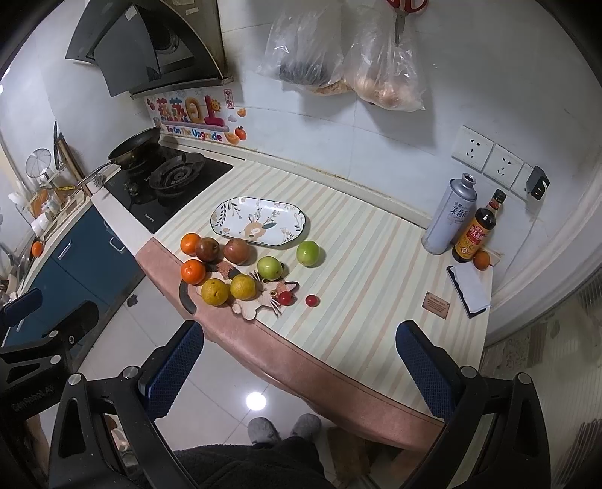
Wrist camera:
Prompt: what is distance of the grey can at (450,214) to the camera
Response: 47.1cm

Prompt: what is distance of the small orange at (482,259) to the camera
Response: 52.0cm

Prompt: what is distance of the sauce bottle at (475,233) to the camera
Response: 47.4cm

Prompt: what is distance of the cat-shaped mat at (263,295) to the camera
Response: 53.7cm

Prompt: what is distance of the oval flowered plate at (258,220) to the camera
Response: 66.7cm

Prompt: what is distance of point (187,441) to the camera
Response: 86.2cm

